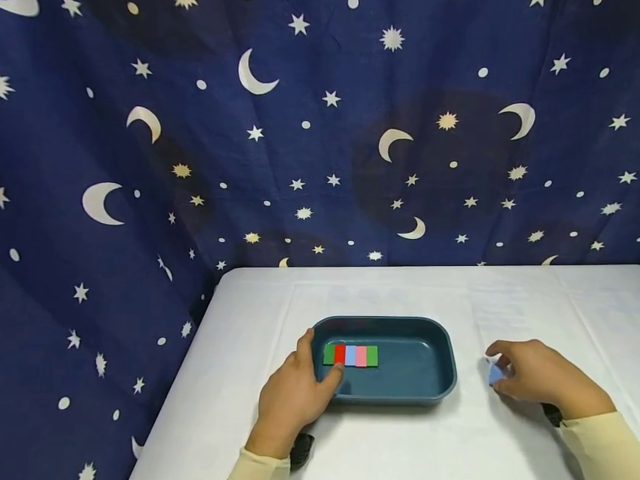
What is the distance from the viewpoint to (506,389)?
0.51 meters

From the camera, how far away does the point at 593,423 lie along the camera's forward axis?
38.9 centimetres

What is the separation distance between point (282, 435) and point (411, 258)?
1.631ft

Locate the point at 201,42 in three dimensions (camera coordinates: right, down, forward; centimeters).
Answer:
(-16.6, -31.2, 53.0)

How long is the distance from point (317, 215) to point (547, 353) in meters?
0.49

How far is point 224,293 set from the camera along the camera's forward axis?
0.82 metres

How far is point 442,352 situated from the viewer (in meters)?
0.60

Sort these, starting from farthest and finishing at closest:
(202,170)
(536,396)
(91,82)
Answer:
(202,170)
(91,82)
(536,396)

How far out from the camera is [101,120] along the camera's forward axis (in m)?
0.54

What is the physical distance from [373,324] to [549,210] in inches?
16.93

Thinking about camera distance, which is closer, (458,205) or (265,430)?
(265,430)

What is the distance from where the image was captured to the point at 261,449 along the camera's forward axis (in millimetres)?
446

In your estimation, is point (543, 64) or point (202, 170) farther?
point (202, 170)

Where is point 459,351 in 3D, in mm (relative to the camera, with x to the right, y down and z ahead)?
(255, 226, 620)

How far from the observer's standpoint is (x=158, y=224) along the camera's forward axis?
67.4 cm

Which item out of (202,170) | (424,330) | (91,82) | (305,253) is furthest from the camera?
(305,253)

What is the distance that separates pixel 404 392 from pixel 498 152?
1.576 feet

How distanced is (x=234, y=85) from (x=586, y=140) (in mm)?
589

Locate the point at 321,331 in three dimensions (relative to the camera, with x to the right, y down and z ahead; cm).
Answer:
(0.5, 18.8, 65.5)

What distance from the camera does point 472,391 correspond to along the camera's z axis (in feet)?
1.84

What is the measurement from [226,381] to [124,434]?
161mm

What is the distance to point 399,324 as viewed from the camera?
0.63 metres
